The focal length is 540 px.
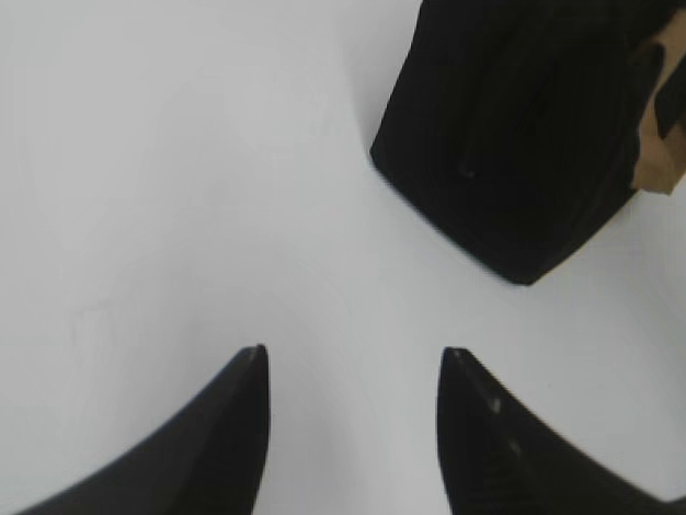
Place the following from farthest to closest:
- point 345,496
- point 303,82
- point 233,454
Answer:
point 303,82 → point 345,496 → point 233,454

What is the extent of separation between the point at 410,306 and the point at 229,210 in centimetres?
14.6

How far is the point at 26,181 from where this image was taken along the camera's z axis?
408 mm

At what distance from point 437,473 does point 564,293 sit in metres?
0.139

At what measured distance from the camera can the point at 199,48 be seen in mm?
445

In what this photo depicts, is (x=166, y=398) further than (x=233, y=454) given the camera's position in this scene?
Yes

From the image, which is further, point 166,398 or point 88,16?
point 88,16

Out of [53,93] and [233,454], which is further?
[53,93]

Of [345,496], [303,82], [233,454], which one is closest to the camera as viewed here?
[233,454]

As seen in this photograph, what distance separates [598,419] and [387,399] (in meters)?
0.125

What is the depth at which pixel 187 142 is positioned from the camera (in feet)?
1.351

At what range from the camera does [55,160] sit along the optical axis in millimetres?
413

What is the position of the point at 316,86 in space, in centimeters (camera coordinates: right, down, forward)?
(-2.1, -13.6, 42.4)

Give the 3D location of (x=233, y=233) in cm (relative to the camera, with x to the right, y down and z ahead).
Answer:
(-7.7, -1.7, 38.1)

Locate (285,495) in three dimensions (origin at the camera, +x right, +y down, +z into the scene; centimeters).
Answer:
(-3.3, 13.9, 32.0)

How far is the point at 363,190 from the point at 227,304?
0.125 meters

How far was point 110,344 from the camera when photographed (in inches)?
14.10

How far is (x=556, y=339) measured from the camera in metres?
0.340

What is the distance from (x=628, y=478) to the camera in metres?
0.311

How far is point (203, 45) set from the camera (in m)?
0.446

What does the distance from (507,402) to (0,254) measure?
0.401 m

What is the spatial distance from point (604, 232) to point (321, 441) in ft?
0.753

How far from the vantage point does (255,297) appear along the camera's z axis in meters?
0.363
